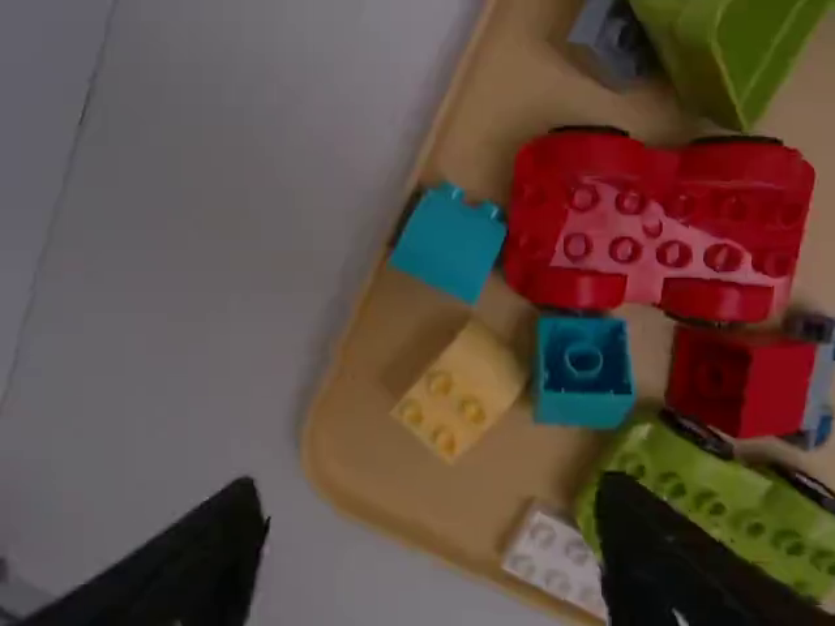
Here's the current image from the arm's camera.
**left or right of the jaws: the teal block at [583, 372]
A. left
B. right**
B. right

**Check whether the yellow block at [459, 393] sits less than 3in away from the jaw tips.
A. Yes
B. No**
B. No

**Align with the white block at [555, 562]: left or right?
A. right
B. left**
A. right

**If we only count the gripper's forward direction, how far is the teal block at [583, 372] from the fingertips?
A. 3.3in
B. 2.3in**
A. 3.3in

